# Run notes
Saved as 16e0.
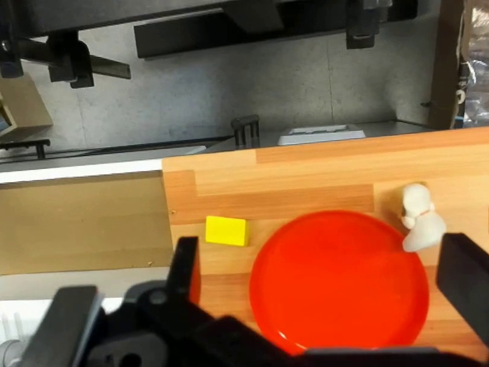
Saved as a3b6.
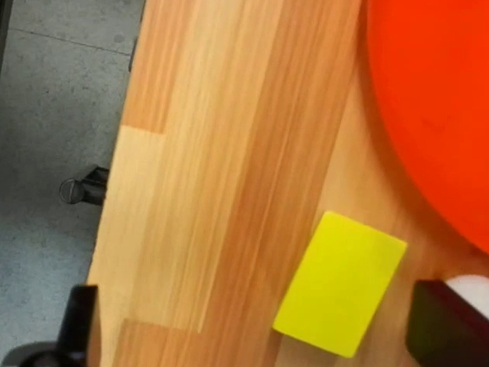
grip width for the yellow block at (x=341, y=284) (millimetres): 28
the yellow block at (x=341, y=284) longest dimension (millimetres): 41
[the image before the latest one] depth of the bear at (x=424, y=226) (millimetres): 425
